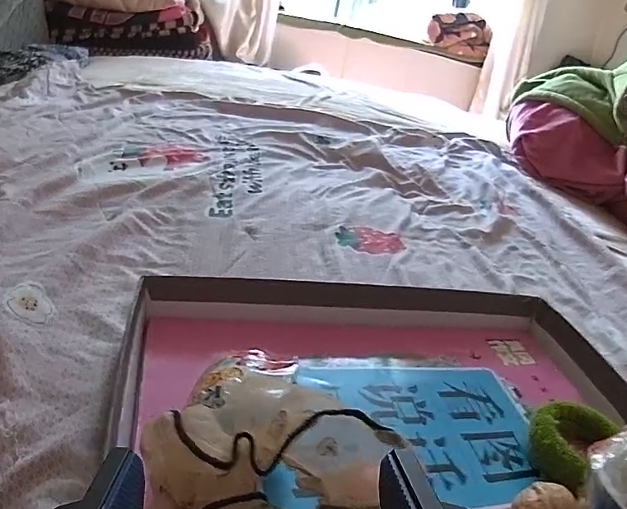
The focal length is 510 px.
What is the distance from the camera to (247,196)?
20.69 inches

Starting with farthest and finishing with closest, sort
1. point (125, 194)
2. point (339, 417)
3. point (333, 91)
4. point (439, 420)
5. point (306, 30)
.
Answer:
point (306, 30), point (333, 91), point (125, 194), point (439, 420), point (339, 417)

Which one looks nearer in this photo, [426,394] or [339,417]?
[339,417]

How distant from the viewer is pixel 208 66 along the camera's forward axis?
5.022ft

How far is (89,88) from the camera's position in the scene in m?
0.889

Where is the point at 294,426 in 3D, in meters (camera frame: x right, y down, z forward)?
(-0.005, 0.052, 0.149)

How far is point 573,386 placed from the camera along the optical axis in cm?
32.2

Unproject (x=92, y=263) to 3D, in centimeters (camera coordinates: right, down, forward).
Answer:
(-16.1, 0.4, 35.0)

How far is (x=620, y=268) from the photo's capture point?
1.754 feet

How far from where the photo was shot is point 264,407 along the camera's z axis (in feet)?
0.516

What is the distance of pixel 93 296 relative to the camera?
12.51 inches

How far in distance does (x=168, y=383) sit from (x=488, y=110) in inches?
117.89

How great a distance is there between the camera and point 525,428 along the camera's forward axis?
27.5 cm

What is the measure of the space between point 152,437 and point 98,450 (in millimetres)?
70

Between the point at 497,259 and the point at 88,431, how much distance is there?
44.2 cm

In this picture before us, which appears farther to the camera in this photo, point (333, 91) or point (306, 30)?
point (306, 30)

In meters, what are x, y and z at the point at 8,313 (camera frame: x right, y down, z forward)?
(-0.182, 0.031, 0.264)

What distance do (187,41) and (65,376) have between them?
5.872ft

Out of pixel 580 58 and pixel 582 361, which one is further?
pixel 580 58

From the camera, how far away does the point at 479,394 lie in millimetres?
299

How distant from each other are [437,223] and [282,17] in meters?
2.496

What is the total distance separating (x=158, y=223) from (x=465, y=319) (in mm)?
270

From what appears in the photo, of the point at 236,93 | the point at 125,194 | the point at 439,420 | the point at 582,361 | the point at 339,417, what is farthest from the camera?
the point at 236,93
